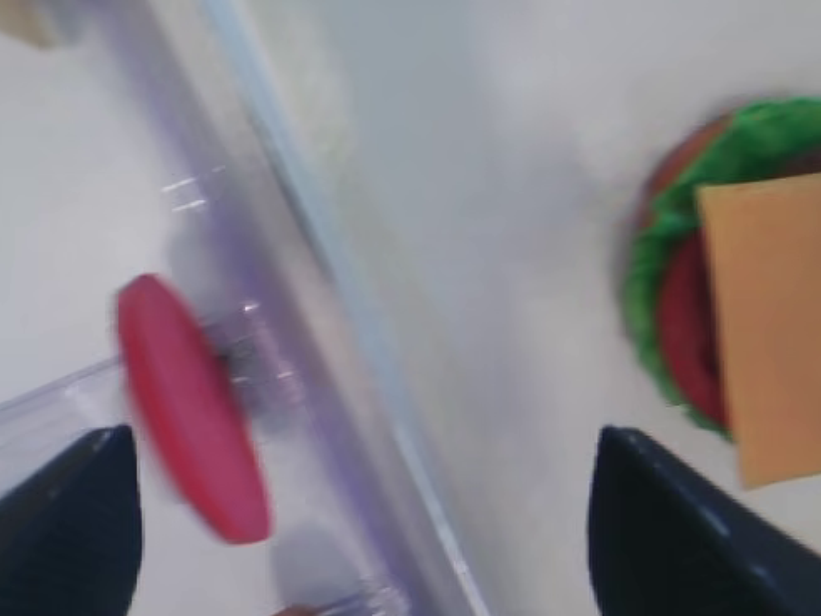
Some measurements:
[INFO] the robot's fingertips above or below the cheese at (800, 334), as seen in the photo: below
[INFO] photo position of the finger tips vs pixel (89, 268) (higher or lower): lower
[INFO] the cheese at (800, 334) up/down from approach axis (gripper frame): 27 mm down
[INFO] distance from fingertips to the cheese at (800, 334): 156 mm
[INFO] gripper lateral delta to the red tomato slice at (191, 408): 44 mm left
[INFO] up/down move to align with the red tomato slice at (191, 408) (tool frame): 41 mm down
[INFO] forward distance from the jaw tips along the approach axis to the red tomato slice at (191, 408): 83 mm
